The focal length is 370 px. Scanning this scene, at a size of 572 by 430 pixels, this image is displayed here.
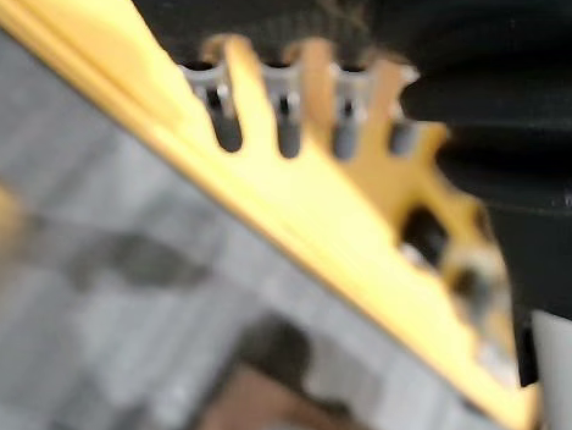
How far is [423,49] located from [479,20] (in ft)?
0.03

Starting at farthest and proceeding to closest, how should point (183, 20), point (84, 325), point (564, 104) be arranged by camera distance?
point (84, 325)
point (183, 20)
point (564, 104)

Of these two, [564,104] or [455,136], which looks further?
[455,136]

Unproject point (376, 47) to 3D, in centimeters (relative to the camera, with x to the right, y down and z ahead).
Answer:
(1.9, -3.5, 7.8)

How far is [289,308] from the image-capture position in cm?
69.5

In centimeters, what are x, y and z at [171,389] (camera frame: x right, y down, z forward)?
(-17.9, 27.3, 57.5)

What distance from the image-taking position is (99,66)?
406 millimetres

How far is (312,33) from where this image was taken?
0.09 m

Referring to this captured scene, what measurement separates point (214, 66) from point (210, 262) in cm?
53.7

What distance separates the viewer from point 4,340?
458 millimetres

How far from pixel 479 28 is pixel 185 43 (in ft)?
0.23

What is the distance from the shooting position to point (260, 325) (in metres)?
0.66

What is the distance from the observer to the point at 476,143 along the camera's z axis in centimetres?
8.6

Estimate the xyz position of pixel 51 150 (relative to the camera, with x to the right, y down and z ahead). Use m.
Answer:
(-0.304, -0.083, 0.497)

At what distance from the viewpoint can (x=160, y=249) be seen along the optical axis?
0.58m

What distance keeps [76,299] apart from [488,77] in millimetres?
563

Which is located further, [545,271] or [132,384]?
[132,384]

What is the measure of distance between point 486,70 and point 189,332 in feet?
2.02

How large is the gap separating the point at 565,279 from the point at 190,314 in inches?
22.47

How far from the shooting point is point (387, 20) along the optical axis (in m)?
0.07

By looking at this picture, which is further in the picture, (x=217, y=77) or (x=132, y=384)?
(x=132, y=384)

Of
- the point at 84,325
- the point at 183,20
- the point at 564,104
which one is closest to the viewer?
the point at 564,104

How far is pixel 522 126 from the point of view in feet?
0.20
